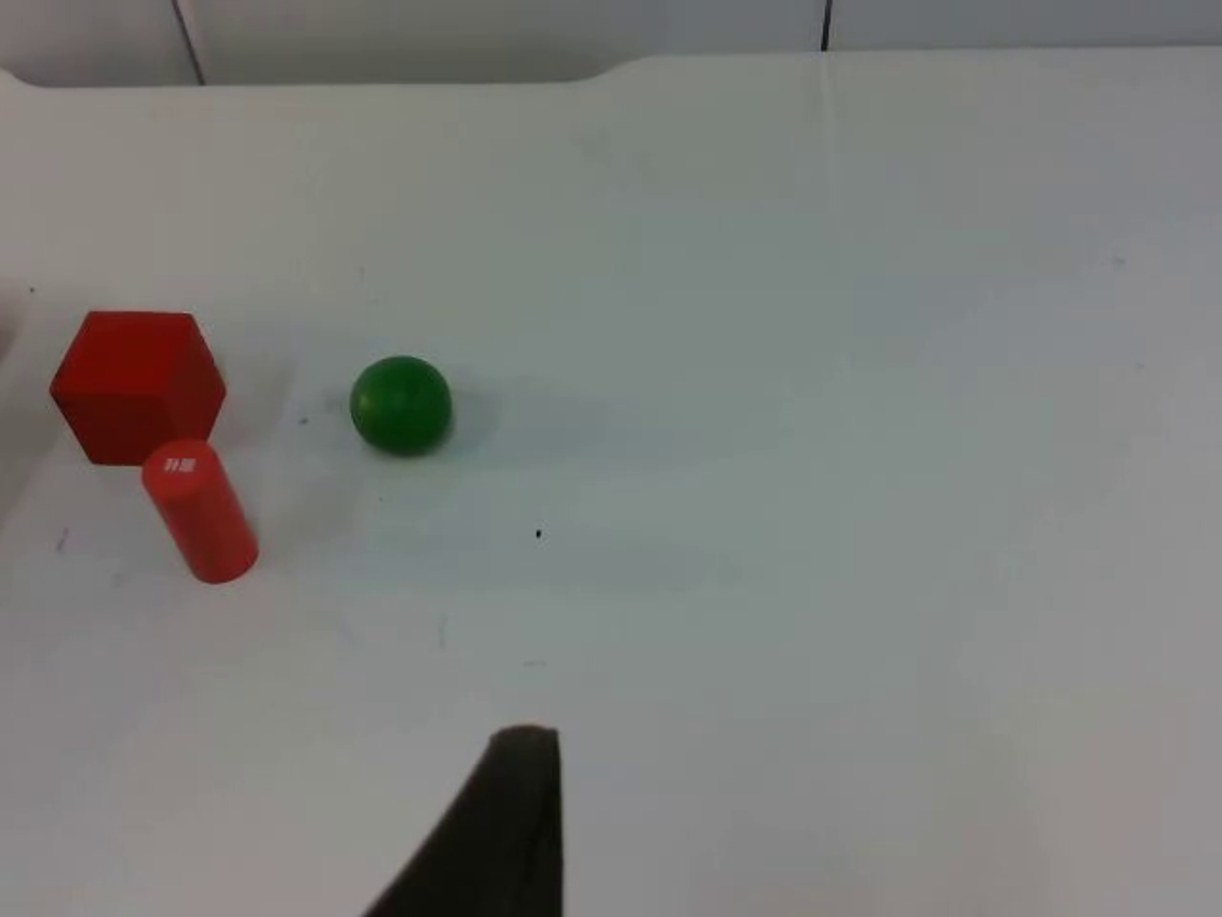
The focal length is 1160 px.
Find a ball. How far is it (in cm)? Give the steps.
Position in the image: (401, 404)
Edges: (350, 406), (451, 406)
Apparent size = 451 − 350 = 101 px
Physical size ≈ 4.3 cm
Distance from the camera = focal length × physical size / apparent size = 1160 × 4.3 / 101 = 49.4 cm
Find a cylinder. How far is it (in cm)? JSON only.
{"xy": [199, 509], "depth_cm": 44.3}
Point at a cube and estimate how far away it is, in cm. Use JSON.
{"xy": [138, 381], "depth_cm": 48.8}
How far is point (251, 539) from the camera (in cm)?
48.1
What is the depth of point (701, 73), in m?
0.72
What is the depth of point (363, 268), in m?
0.61
